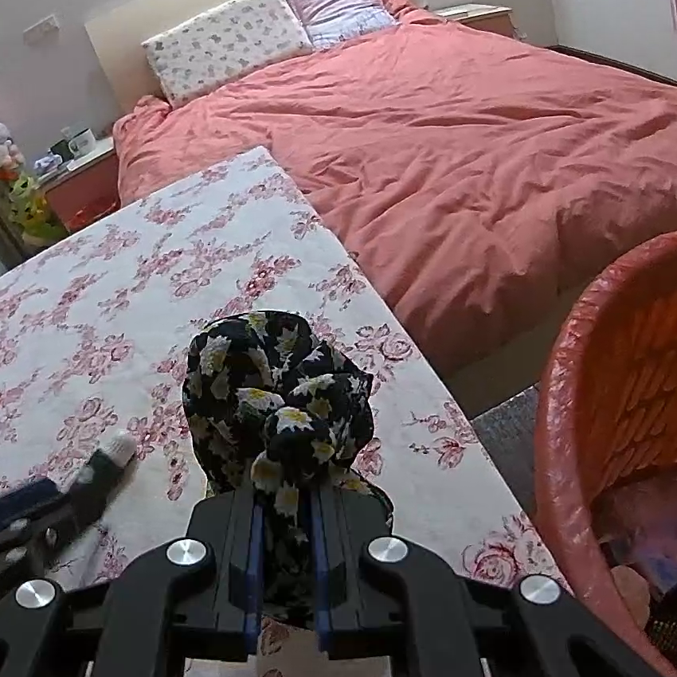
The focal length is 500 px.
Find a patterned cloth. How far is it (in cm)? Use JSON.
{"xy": [274, 400], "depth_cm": 11.2}
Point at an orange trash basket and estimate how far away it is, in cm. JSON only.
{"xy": [663, 374], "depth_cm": 25.4}
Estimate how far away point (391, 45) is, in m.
1.588
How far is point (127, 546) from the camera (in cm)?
17.7
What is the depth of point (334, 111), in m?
1.215
